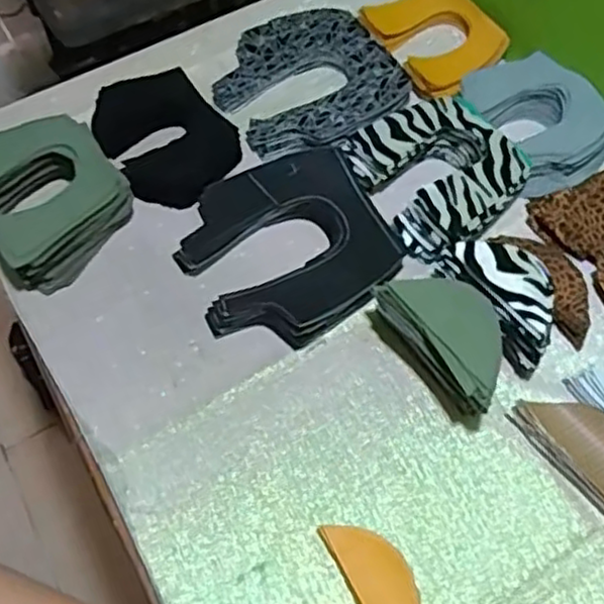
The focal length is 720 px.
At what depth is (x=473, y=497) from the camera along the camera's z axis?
1.920 ft

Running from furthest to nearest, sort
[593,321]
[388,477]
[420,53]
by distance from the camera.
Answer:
[420,53], [593,321], [388,477]

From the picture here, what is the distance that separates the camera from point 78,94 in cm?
76.7

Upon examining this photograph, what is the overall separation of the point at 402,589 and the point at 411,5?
2.077ft

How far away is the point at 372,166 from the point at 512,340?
0.216 meters

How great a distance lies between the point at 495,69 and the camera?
2.576ft

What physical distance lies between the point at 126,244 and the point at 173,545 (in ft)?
0.957

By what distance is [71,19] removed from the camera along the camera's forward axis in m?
0.885

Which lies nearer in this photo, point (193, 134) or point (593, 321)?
point (593, 321)

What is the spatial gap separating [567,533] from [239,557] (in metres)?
0.254

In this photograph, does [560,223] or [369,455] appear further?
[560,223]

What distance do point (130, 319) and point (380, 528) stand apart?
289mm

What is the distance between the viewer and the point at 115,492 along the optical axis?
58.0 centimetres

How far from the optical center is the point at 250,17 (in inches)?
33.89

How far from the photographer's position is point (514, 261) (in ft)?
2.002

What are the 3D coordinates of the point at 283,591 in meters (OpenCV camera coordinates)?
(-0.014, 0.218, 0.551)

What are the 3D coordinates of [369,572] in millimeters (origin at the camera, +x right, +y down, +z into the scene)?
(50, 202, 549)

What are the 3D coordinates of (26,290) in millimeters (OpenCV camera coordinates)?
(-261, -11, 671)

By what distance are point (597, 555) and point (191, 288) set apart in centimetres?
40.6

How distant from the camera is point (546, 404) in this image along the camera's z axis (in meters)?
0.608

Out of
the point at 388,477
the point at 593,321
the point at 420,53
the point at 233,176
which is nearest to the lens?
the point at 388,477

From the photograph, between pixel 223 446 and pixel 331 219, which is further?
pixel 331 219

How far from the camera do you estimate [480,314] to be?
1.826 ft
